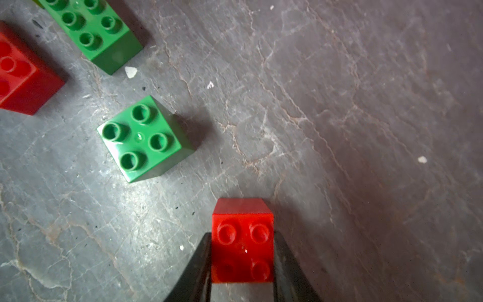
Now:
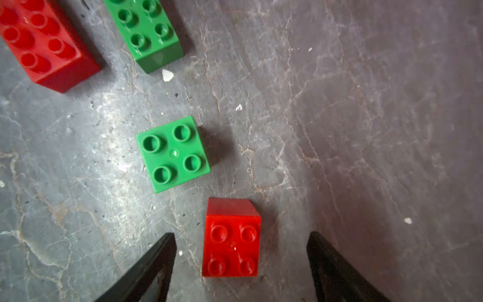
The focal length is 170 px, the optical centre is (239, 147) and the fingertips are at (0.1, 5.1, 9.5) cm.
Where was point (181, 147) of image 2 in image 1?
[145, 128]
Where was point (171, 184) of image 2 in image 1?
[143, 170]
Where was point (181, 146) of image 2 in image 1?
[144, 128]
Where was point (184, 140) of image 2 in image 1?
[144, 119]
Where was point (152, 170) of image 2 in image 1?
[118, 158]
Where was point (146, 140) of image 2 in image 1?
[106, 129]
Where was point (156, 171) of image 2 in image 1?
[123, 158]
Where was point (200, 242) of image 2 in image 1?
[199, 232]
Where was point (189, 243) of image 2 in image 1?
[188, 236]
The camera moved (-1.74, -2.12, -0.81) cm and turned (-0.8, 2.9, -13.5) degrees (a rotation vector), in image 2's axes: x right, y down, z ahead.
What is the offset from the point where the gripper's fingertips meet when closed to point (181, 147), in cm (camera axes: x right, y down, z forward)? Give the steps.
In image 1: (145, 128)
Lens distortion: small
Corrected for the turn = (145, 128) rotated by (0.8, -2.9, 13.5) degrees = (141, 102)
Parallax in y = 102 - 147 = -45 px
Pixels from centre = 102 - 147 = -45 px
Depth = (focal length × move down - pixels from centre × move ahead) / parallax = (170 × (-2.12) - (-45) × (-0.81)) / (-45) = (-360.4 - 36.45) / (-45) = -396.85 / (-45) = 8.8 cm
Right of the camera = (x - centre x) × depth / focal length = (181 - 239) × 8.8 / 170 = -3.0 cm
Down from the camera = (y - centre y) × depth / focal length = (147 - 147) × 8.8 / 170 = 0.0 cm
Offset = (right, down, depth) - fingertips = (-3.0, 0.0, 8.8) - (0.1, 5.1, 9.5) = (-3.1, -5.1, -0.7) cm
Between the fingers? no
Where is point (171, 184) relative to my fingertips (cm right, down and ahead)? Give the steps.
In image 1: (143, 170)
Lens distortion: small
Corrected for the turn = (143, 170) rotated by (0.8, -2.9, 13.5) degrees = (129, 144)
Parallax in x = 129 - 171 = -42 px
Pixels from centre = 129 - 239 = -110 px
Depth = (focal length × move right - pixels from centre × move ahead) / parallax = (170 × (-1.74) - (-110) × (-0.81)) / (-42) = (-295.8 - 89.1) / (-42) = -384.9 / (-42) = 9.2 cm
Right of the camera = (x - centre x) × depth / focal length = (171 - 239) × 9.2 / 170 = -3.7 cm
Down from the camera = (y - centre y) × depth / focal length = (184 - 147) × 9.2 / 170 = 2.0 cm
Offset = (right, down, depth) - fingertips = (-3.7, 2.0, 9.2) - (0.1, 5.1, 9.5) = (-3.8, -3.1, -0.3) cm
Between the fingers? no
